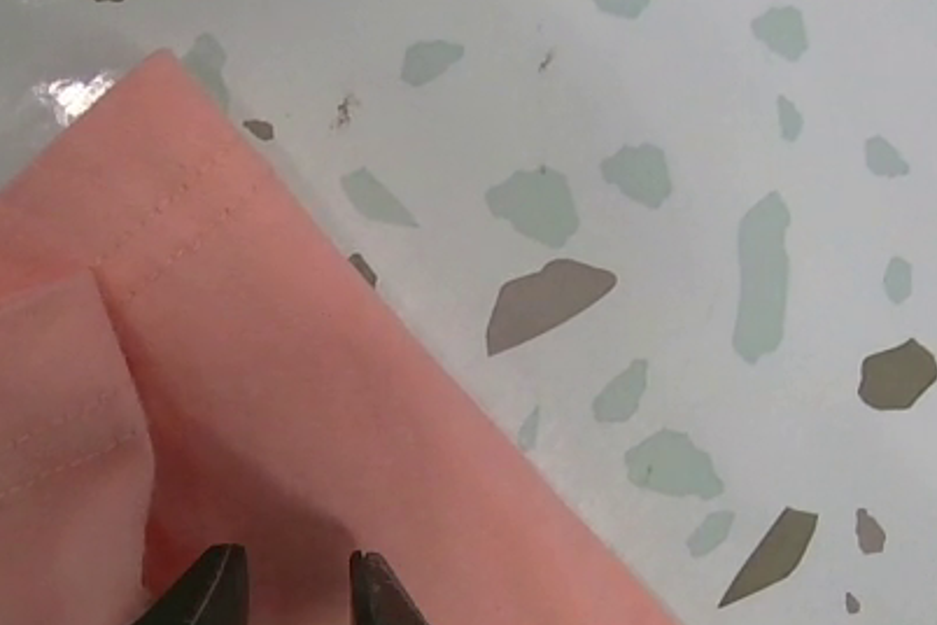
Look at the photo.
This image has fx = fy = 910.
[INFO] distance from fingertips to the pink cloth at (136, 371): 1.6 inches
